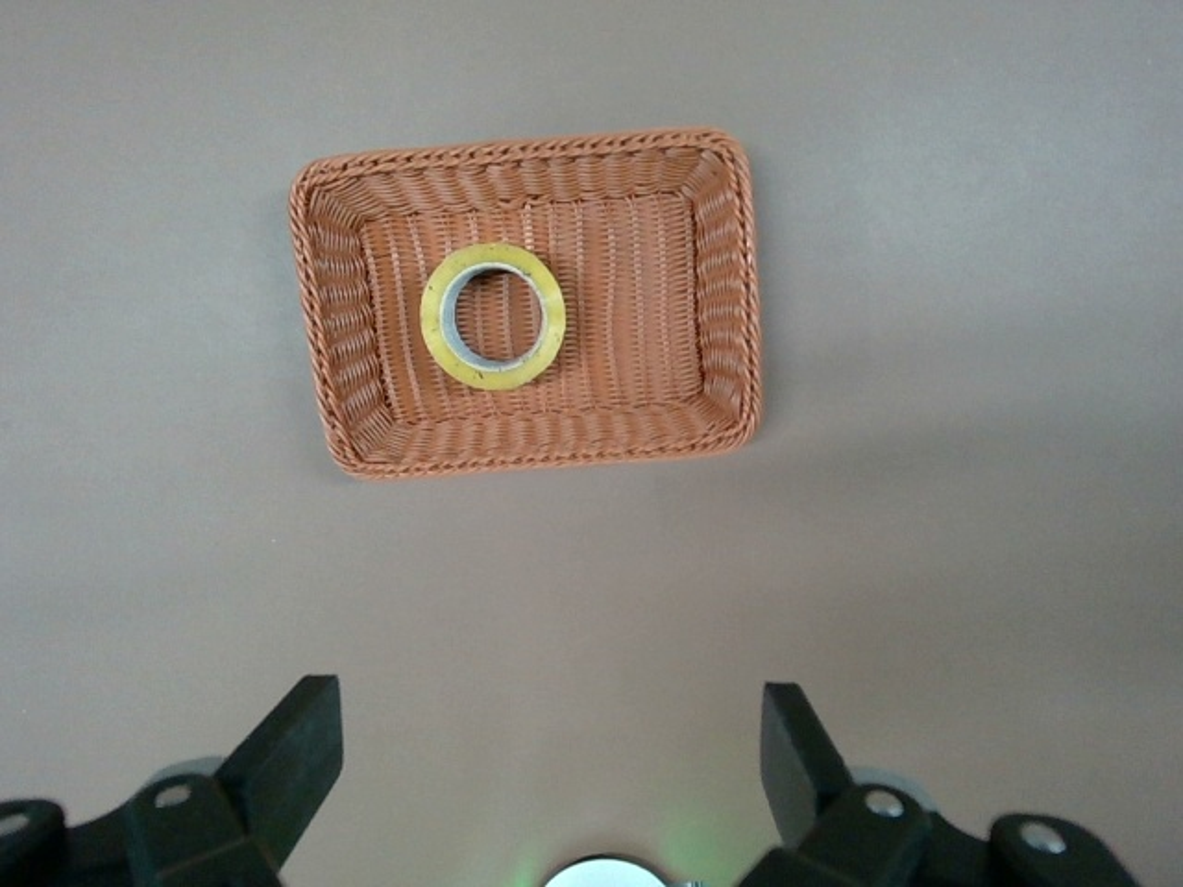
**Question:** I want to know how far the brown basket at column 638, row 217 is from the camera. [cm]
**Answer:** 59.0cm.

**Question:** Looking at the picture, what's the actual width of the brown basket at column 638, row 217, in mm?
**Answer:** It's about 242mm across.

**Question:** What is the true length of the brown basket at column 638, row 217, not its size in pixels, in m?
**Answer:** It's about 0.344m long.

